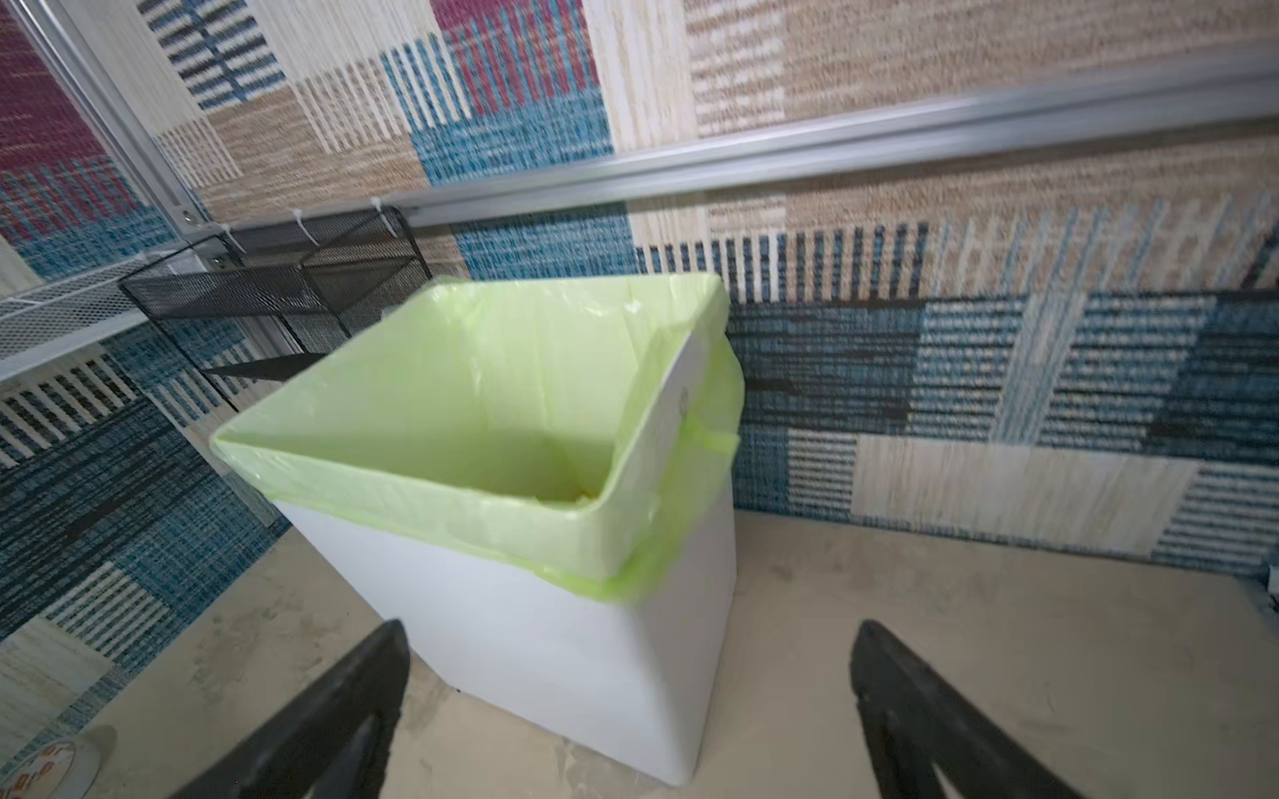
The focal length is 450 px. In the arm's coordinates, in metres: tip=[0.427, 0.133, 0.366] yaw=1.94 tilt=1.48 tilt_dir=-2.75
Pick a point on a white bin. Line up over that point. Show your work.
White bin: at (601, 670)
Going straight down, the gripper lands: below the image
Offset right in the image: about -0.049 m
Offset up in the image: about 0.085 m
Image right, in the arm's axes = (cos(yaw), sin(yaw)) = (cos(1.94), sin(1.94)) = (-0.361, 0.933)
Image up, in the arm's axes = (-sin(yaw), cos(yaw)) = (-0.933, -0.361)
Move = offset right * image right + offset up * image up = -0.049 * (-0.361, 0.933) + 0.085 * (-0.933, -0.361) = (-0.062, -0.076) m
New position = tip + move = (0.427, 0.133) + (-0.062, -0.076) = (0.365, 0.057) m
Distance to move = sqrt((-0.062)^2 + (-0.076)^2) = 0.098 m
Lined up before the move (within 0.02 m)? 0.098 >= 0.02, so no
